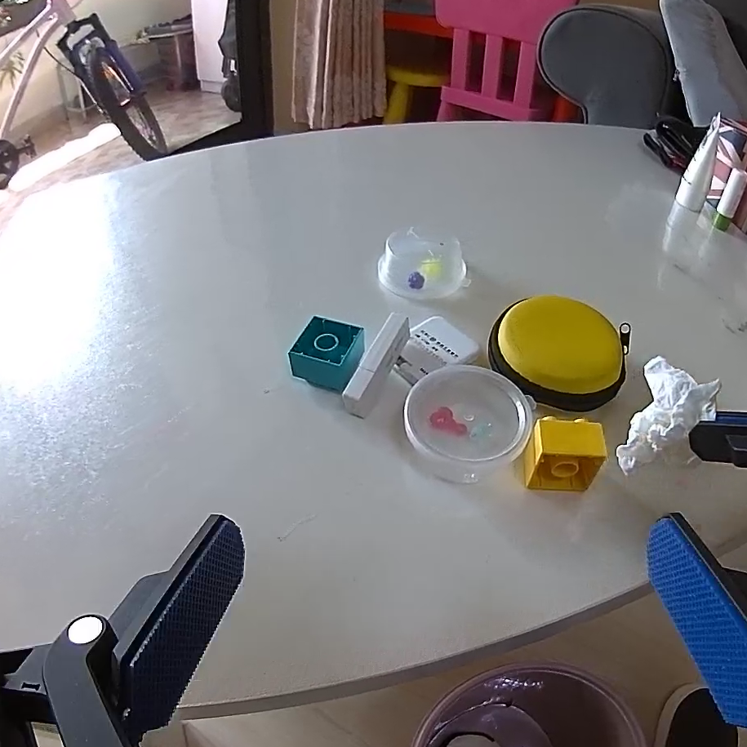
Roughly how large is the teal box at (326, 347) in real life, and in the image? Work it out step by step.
True size ≈ 3.7 cm
Edge pixels: (314, 384), (336, 321)
Size in pixels = √((336 − 314)² + (384 − 321)²) = 67 px
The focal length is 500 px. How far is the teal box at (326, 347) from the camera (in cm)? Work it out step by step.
Distance from the camera = focal length × true size ÷ size in pixels = 500 × 3.7 ÷ 67 = 27.6 cm
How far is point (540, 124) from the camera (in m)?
0.586
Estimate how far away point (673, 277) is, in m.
0.378
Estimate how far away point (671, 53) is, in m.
0.598
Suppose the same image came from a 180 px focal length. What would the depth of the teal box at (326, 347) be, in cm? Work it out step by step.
Distance from the camera = focal length × true size ÷ size in pixels = 180 × 3.7 ÷ 67 = 9.9 cm
